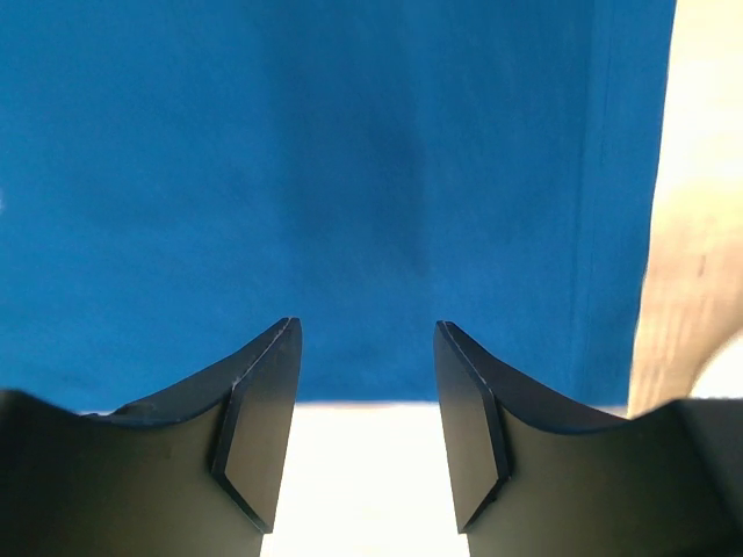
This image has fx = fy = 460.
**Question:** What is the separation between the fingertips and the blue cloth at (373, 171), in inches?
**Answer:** 2.6 in in a straight line.

